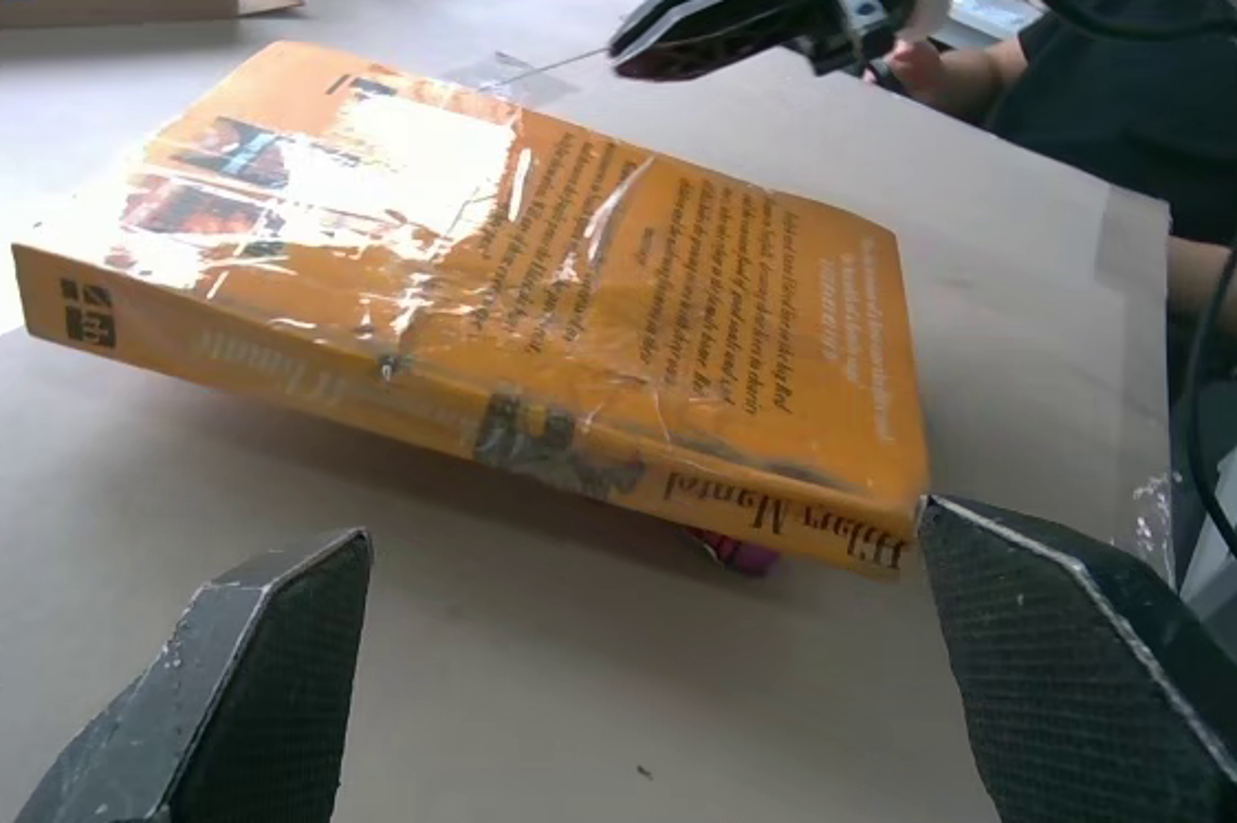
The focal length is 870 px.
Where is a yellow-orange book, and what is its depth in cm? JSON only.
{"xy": [425, 262], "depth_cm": 22.0}
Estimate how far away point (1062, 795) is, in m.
0.073
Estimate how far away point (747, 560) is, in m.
0.223
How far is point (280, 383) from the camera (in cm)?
19.5
